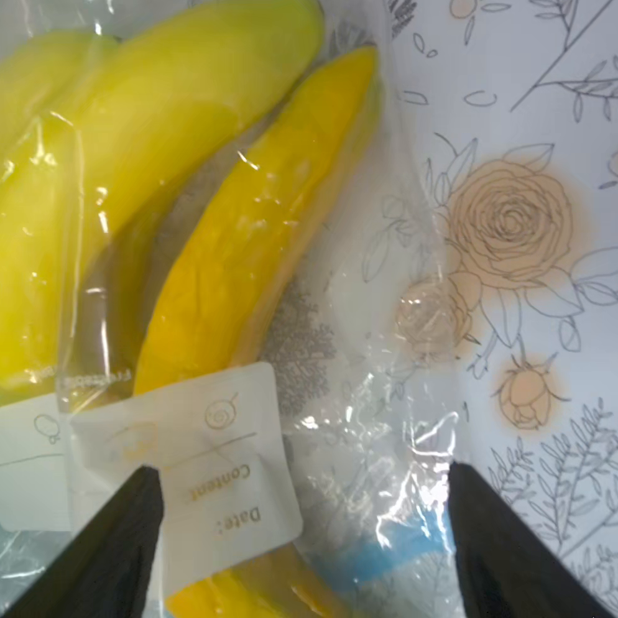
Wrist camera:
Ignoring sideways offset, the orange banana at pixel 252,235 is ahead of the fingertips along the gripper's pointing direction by 5.3 cm.
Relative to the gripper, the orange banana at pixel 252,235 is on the left.
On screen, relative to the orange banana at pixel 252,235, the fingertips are lower.
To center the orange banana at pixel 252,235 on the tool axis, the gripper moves 1.5 cm to the left and 3.5 cm up.
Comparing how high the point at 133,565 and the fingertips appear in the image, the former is lower.
